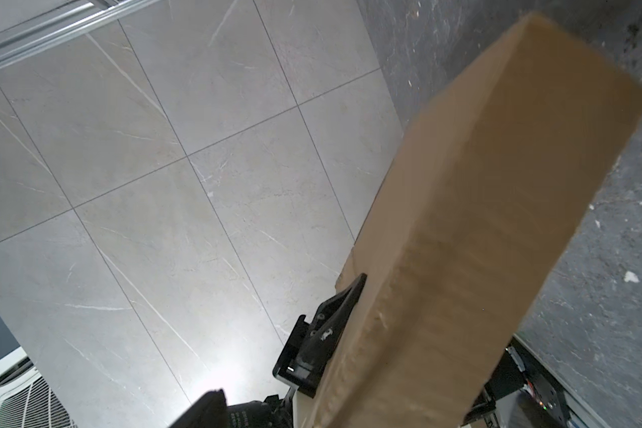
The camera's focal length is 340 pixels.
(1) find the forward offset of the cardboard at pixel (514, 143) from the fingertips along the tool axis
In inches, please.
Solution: 2.0 in
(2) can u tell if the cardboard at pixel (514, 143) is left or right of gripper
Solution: Right
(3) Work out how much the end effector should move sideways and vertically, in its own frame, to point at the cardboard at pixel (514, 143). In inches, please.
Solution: Right by 2.1 in; up by 2.2 in
